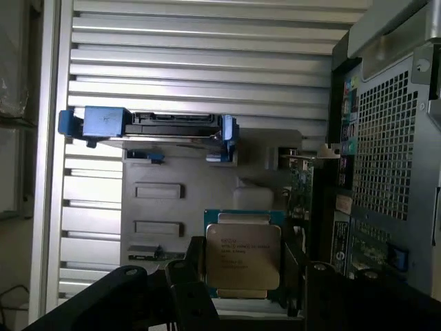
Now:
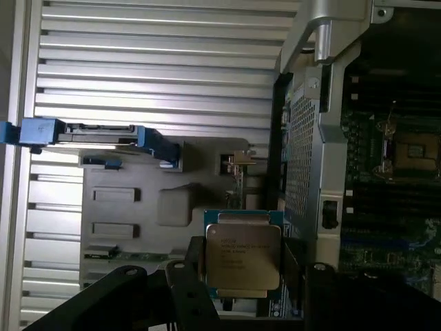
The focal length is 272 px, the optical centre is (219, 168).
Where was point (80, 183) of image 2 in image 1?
[118, 179]
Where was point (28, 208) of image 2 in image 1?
[63, 205]
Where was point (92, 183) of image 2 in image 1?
[133, 179]
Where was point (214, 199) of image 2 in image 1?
hidden
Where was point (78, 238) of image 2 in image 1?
[118, 237]
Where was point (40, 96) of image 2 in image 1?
[74, 85]
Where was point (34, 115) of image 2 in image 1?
[68, 105]
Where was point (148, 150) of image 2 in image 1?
[227, 143]
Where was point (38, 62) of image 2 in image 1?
[71, 47]
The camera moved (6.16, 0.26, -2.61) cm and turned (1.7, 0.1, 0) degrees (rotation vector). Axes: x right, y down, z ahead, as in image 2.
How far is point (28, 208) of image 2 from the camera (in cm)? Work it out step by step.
Match in image 1: (63, 205)
Lens distortion: small
Without the rotation = (63, 205) rotated by (-1.7, -0.1, 0) degrees = (62, 213)
Shift in x = 62 - 28 = 34 px
Pixels from centre = 62 - 219 = -157 px
Depth = (focal length * move right - pixels from centre * move ahead) / shift = (272 * 6.16 - (-157) * (-2.61)) / 34 = (1675.52 - 409.77) / 34 = 1265.75 / 34 = 37.2 cm
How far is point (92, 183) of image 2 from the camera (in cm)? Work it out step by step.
Match in image 1: (133, 179)
Lens distortion: small
Without the rotation = (133, 179) rotated by (-1.7, -0.1, 0) degrees = (132, 187)
Shift in x = 132 - 92 = 40 px
Pixels from centre = 132 - 219 = -87 px
Depth = (focal length * move right - pixels from centre * move ahead) / shift = (272 * 6.16 - (-87) * (-2.61)) / 40 = (1675.52 - 227.07) / 40 = 1448.45 / 40 = 36.2 cm
